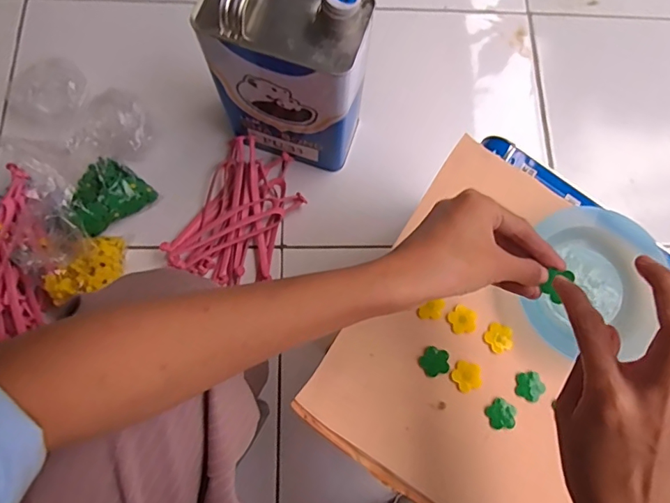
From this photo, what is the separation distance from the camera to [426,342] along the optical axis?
0.39m

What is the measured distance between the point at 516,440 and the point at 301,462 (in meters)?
0.31

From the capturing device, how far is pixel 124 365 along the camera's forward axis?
231mm

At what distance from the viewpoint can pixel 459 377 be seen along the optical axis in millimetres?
379

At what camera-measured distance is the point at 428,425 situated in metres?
0.37

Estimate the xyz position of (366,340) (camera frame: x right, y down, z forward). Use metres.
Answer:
(0.026, 0.072, 0.387)

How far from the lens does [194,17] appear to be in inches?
18.46

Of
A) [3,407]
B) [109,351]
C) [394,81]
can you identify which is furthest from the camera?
[394,81]

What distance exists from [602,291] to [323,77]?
324 millimetres

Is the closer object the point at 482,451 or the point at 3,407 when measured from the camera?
the point at 3,407

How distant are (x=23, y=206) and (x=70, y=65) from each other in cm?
20.6

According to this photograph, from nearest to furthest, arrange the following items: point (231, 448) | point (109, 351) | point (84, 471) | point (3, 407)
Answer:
point (3, 407)
point (109, 351)
point (84, 471)
point (231, 448)

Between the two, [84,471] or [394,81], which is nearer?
[84,471]

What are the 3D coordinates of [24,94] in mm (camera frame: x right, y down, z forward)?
(-418, -212, 648)

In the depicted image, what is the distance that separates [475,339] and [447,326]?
0.99 inches

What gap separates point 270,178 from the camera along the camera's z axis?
667 mm

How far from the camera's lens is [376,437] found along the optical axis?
0.37 meters

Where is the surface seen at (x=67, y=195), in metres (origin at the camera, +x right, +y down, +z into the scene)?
(-0.332, -0.070, 0.603)

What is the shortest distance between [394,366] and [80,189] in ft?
1.58

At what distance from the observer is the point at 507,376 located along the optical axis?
38.3 cm

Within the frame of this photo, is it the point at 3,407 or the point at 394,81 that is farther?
the point at 394,81

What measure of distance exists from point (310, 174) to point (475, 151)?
0.945ft

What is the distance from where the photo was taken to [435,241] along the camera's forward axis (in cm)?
27.2
